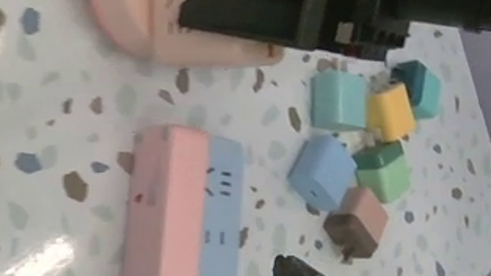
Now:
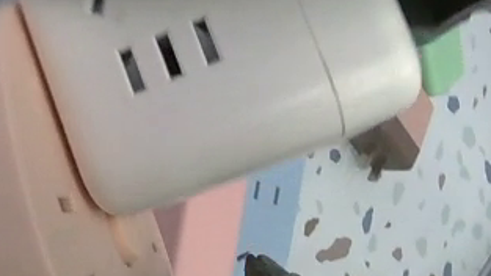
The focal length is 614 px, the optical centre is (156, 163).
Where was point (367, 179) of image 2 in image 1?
[341, 263]
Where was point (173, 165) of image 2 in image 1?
moved
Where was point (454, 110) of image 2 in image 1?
[409, 221]
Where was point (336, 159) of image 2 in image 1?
[319, 247]
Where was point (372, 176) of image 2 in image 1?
[344, 261]
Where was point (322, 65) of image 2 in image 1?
moved
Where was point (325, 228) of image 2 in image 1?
out of view
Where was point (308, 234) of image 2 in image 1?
out of view
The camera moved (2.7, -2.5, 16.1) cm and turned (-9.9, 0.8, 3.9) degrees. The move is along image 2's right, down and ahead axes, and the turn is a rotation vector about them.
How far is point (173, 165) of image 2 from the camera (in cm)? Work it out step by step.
Match in image 1: it moved, so can't triangulate
Estimated depth: about 9.2 cm
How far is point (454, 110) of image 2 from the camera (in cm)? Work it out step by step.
Match in image 1: (409, 221)
Lens distortion: small
Corrected for the turn = (409, 221) rotated by (9.9, -0.8, -3.9) degrees = (399, 98)
Shift in x = 399 - 454 = -55 px
Pixels from centre = 399 - 156 = 243 px
Depth = (focal length * move right - pixels from centre * move ahead) / shift = (614 * 2.7 - 243 * 16.1) / (-55) = (1657.8 - 3912.3) / (-55) = -2254.5 / (-55) = 41.0 cm
